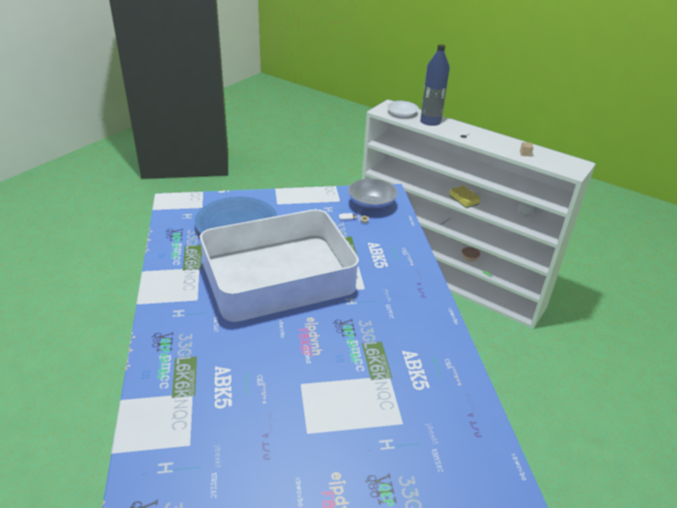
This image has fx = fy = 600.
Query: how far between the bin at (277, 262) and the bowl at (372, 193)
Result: 0.37 meters
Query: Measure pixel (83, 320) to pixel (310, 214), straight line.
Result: 1.54 meters
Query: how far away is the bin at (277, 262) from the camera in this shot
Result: 1.32 meters
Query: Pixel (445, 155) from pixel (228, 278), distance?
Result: 1.52 meters
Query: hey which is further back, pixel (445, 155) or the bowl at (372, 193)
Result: Pixel (445, 155)
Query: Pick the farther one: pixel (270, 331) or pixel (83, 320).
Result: Pixel (83, 320)
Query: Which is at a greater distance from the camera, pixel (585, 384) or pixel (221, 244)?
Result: Pixel (585, 384)
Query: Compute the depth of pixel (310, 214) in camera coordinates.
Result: 1.37 meters
